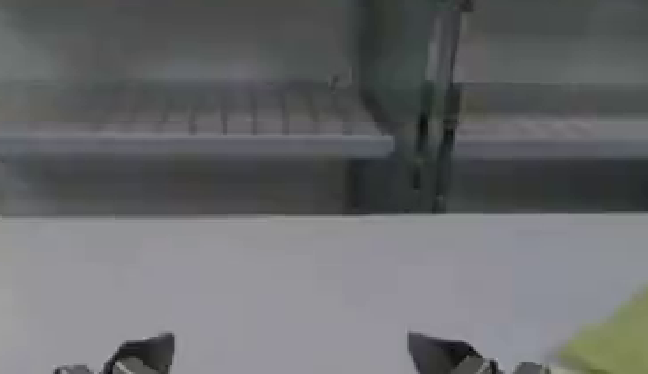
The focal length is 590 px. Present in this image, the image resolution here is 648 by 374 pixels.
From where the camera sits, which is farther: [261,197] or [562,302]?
[261,197]

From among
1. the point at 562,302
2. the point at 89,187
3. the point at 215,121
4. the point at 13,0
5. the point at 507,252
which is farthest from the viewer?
the point at 89,187

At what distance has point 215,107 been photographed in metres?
1.172

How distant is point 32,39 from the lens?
1250 mm

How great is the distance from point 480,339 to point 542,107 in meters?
0.974

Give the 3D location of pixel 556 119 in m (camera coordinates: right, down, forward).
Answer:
(0.455, -0.132, 1.214)

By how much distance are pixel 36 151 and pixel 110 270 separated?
62.2cm

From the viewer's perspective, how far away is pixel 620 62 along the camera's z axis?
1.466 metres

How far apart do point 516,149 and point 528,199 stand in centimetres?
49.1

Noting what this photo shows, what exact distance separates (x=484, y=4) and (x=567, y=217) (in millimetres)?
881

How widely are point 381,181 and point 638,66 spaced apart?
0.755 m

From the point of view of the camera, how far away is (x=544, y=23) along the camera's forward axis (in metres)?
1.408

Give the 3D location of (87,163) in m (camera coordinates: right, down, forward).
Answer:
(-0.566, -0.056, 1.348)

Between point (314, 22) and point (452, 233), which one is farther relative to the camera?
point (314, 22)

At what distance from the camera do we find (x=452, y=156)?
1.074 m

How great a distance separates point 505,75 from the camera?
4.742 feet

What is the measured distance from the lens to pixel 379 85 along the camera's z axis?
3.855 feet

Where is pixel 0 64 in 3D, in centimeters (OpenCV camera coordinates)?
(-73.4, -27.9, 125.9)

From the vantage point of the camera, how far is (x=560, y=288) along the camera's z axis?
0.490m

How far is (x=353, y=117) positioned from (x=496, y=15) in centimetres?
47.8

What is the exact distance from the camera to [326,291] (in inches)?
18.17

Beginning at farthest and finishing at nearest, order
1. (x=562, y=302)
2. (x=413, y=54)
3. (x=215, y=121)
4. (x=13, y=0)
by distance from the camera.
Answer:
(x=13, y=0), (x=215, y=121), (x=413, y=54), (x=562, y=302)

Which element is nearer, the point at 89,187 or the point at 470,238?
the point at 470,238
